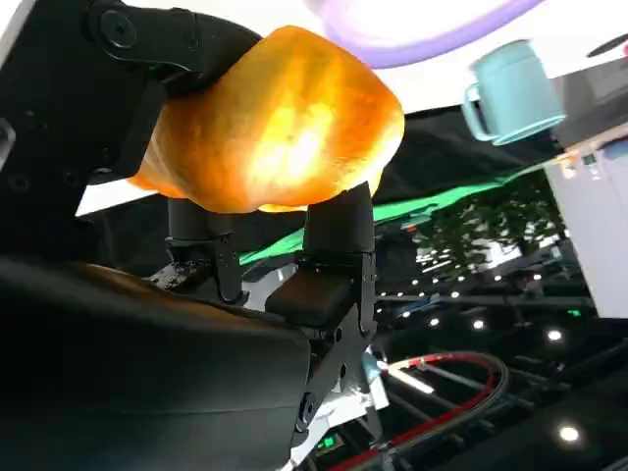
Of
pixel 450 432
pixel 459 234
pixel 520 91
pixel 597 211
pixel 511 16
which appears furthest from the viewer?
pixel 459 234

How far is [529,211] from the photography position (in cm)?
411.7

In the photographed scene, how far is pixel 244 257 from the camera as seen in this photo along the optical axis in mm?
921

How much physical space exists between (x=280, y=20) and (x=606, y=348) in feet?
16.802

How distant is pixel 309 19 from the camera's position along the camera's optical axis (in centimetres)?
24.9

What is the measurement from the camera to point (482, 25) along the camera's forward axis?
298mm

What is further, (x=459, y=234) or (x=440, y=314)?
(x=440, y=314)

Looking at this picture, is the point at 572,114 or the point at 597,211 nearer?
the point at 572,114

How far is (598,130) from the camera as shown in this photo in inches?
67.66

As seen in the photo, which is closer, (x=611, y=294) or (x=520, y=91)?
(x=520, y=91)

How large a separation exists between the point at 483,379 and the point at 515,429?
1.465 metres

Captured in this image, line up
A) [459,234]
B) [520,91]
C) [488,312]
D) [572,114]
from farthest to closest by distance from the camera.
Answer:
1. [488,312]
2. [459,234]
3. [572,114]
4. [520,91]

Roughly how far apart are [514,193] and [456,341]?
2567mm

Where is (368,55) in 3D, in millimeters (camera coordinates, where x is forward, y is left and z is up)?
(289, -40, 139)

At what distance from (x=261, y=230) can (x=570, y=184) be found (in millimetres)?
2104

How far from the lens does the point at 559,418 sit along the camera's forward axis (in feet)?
10.774

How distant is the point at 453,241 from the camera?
4448mm

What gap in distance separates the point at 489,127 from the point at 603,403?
3.882 metres

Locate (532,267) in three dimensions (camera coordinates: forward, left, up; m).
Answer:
(5.351, -3.048, -0.396)

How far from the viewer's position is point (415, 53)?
1.007 ft

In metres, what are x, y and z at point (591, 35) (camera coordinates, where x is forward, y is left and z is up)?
(0.465, -0.338, 0.249)

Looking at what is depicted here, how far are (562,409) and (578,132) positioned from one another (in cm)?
269.8

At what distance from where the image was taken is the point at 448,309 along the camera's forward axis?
5.818 m
